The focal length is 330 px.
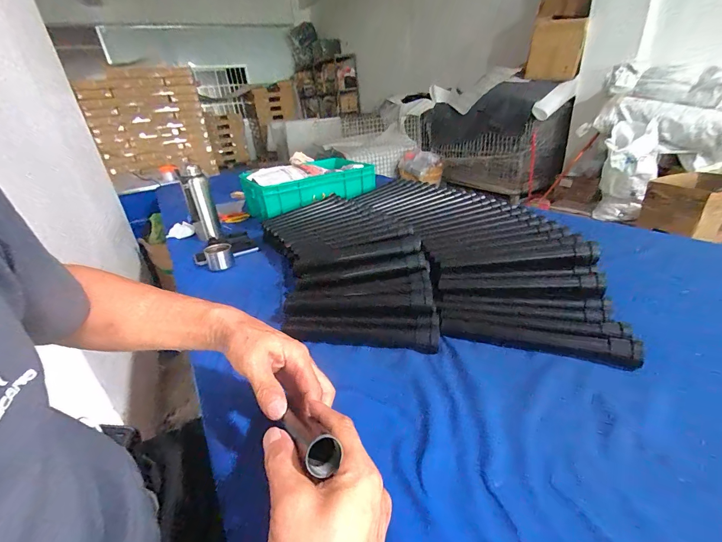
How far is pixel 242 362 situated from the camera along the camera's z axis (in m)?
0.321

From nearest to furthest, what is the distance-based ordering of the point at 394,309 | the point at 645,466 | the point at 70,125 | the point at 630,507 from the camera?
1. the point at 630,507
2. the point at 645,466
3. the point at 394,309
4. the point at 70,125

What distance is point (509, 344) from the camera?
1.547 ft

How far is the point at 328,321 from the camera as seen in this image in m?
0.538

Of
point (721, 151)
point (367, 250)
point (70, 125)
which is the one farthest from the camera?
point (721, 151)

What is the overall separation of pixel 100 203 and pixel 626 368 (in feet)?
6.112

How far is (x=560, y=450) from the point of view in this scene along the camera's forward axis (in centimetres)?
33.5

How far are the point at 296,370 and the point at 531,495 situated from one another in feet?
0.796

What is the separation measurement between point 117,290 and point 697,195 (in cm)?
215.9

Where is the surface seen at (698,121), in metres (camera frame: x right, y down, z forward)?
(1.929, -0.854, 1.886)

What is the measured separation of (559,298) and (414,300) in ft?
0.737

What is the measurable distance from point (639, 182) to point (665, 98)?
57.4 cm

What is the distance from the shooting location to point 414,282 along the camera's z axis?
55.6 centimetres

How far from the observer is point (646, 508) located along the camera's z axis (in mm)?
286

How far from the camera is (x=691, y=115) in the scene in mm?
1873

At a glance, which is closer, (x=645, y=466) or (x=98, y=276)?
(x=645, y=466)

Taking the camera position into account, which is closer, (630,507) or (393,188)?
(630,507)

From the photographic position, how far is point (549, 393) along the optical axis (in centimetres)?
39.3

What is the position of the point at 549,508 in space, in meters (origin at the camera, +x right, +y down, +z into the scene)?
(0.164, 0.207, 0.288)

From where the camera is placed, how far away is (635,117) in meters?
2.066

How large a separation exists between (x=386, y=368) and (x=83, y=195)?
57.90 inches

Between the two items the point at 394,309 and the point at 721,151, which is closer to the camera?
the point at 394,309

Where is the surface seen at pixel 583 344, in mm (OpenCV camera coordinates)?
(295, 97, 438)
